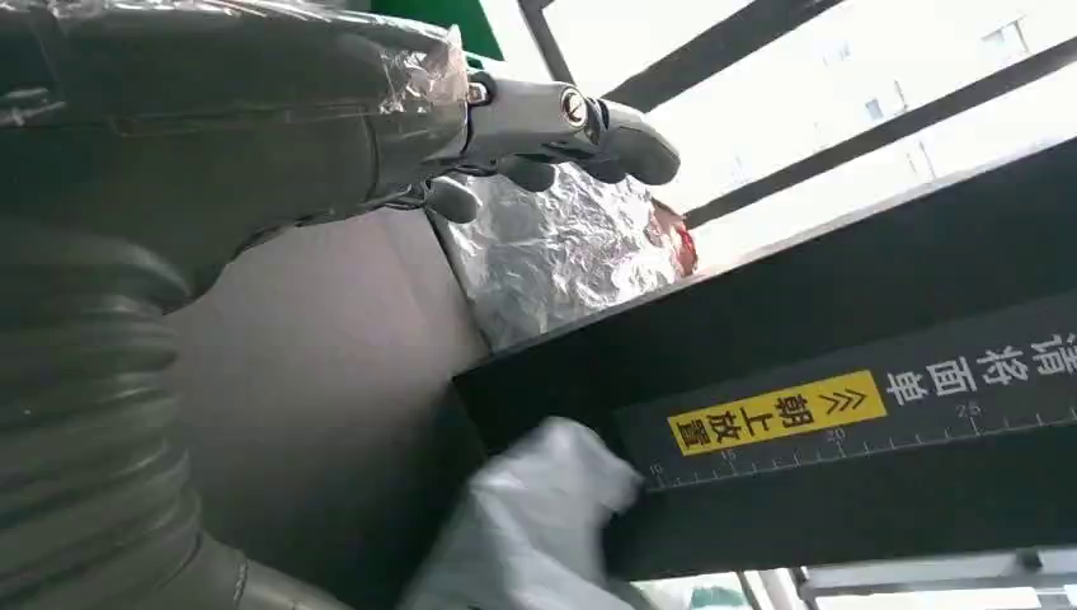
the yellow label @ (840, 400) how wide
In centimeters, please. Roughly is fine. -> 2
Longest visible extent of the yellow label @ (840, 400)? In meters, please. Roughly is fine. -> 0.08
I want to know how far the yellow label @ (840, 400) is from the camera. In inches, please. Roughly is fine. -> 9
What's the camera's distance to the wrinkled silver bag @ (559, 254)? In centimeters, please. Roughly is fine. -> 38
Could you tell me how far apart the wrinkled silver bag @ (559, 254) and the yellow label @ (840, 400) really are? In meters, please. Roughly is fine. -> 0.21
